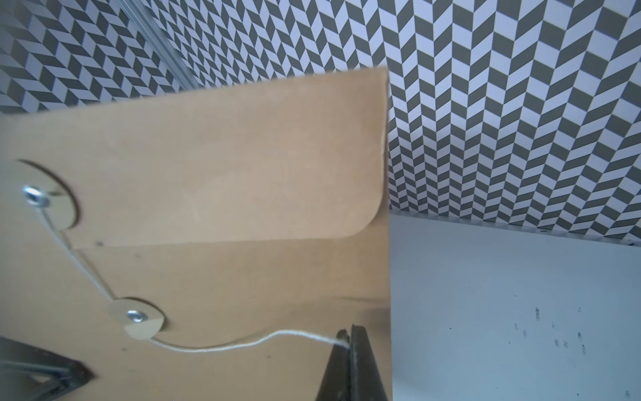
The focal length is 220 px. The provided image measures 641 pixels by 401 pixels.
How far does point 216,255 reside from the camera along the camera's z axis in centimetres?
8.9

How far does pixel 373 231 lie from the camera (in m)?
0.077

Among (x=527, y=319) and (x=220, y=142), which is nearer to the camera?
(x=220, y=142)

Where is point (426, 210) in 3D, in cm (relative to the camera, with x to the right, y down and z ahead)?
(23.4, 0.4, 57.1)

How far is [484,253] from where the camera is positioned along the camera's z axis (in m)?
0.467

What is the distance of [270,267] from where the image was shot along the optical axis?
8.9 centimetres

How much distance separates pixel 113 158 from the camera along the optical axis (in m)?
0.073

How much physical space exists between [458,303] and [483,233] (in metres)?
0.160

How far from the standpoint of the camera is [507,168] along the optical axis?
0.408 meters

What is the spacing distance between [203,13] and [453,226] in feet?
2.287

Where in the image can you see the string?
[243, 346]

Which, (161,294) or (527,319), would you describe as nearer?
(161,294)

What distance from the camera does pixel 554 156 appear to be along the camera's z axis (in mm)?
358

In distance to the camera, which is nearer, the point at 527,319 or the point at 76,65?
the point at 527,319

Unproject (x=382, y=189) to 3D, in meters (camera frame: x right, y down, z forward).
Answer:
(0.015, -0.006, 0.070)

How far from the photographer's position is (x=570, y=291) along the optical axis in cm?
37.8

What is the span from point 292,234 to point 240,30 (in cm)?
54.3

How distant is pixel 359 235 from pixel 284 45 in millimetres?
485
